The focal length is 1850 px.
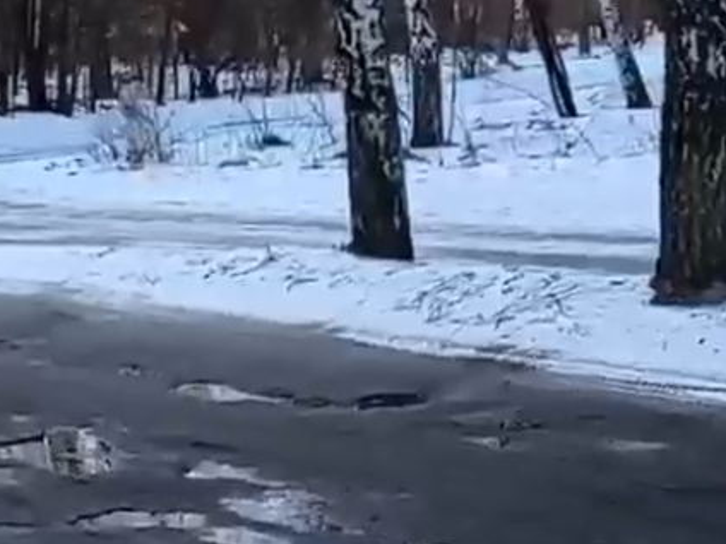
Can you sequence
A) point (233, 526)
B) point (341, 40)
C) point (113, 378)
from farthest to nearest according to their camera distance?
point (341, 40) > point (113, 378) > point (233, 526)

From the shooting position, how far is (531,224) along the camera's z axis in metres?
18.0

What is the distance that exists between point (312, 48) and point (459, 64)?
6.55 metres

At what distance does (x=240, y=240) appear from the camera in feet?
58.2

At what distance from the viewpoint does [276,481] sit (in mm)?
8388

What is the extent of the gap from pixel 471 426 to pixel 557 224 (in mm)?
8496

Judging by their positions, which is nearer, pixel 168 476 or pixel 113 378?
pixel 168 476

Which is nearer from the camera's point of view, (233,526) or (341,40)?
(233,526)

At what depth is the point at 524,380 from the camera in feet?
35.7

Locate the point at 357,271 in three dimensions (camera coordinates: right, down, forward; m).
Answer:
(-0.05, -0.01, 14.51)

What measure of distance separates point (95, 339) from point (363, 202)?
3073mm

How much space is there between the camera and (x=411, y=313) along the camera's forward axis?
1313 cm

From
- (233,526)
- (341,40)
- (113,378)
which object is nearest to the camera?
(233,526)

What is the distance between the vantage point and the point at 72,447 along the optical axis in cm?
926

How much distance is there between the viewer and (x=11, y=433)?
9622mm

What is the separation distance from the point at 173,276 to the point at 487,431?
644cm

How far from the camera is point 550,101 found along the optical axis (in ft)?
130

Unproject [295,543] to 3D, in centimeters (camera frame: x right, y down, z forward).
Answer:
(-27, 108, 731)

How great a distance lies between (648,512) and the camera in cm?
762

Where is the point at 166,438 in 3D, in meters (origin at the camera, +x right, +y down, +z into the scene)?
(-1.00, 0.85, 9.43)

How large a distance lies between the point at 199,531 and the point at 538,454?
2.00 meters

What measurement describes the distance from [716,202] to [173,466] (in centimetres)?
464
